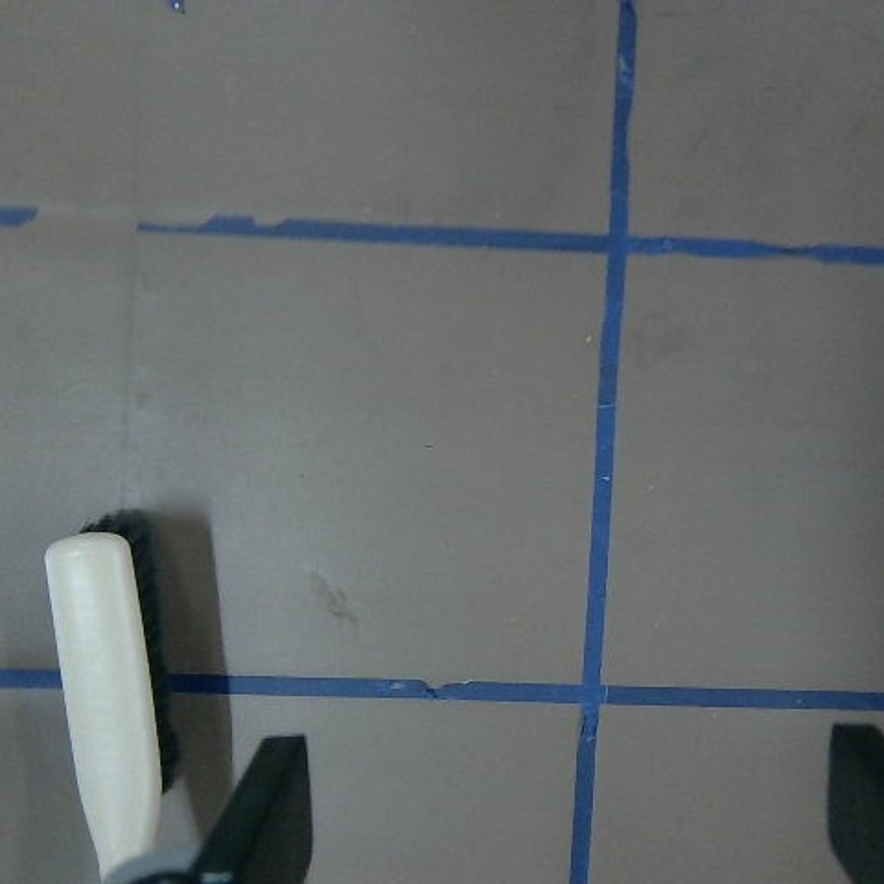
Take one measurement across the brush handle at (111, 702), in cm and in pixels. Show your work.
Physical size ≈ 3.8 cm
Edges: (67, 709), (151, 697)
Apparent size = √((151 - 67)² + (709 - 697)²) = 85 px
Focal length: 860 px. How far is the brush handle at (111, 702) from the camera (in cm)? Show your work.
Depth = focal length · physical size / apparent size = 860 · 3.8 / 85 = 38.4 cm
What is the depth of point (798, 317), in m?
0.46
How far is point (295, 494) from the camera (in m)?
0.45
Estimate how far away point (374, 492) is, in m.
0.45
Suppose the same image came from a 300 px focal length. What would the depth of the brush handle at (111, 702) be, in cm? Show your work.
Depth = focal length · physical size / apparent size = 300 · 3.8 / 85 = 13.4 cm
